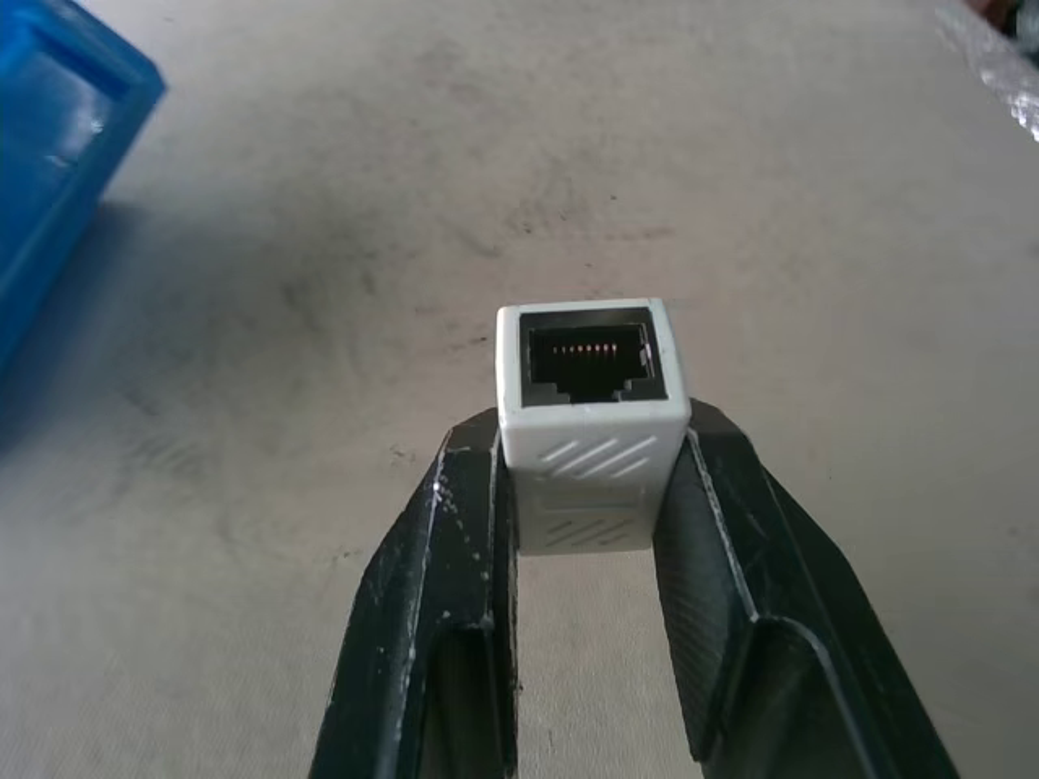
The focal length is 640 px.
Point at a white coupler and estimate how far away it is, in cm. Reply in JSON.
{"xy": [588, 426], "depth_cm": 7.5}
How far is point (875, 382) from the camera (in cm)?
14.1
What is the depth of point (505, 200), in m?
0.183
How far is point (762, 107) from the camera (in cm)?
20.7
